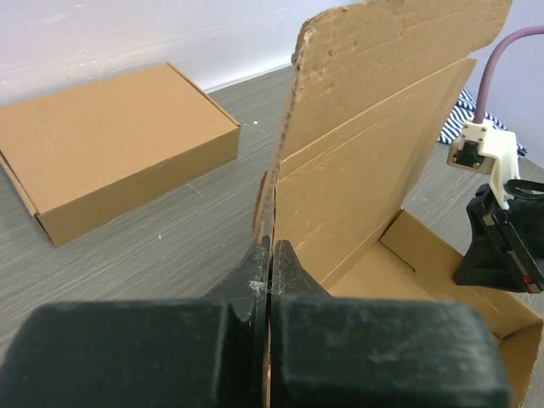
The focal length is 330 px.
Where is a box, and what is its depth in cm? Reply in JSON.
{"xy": [91, 150], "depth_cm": 38.1}
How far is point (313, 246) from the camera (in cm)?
23.7
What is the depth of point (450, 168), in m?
0.57
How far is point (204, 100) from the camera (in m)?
0.47
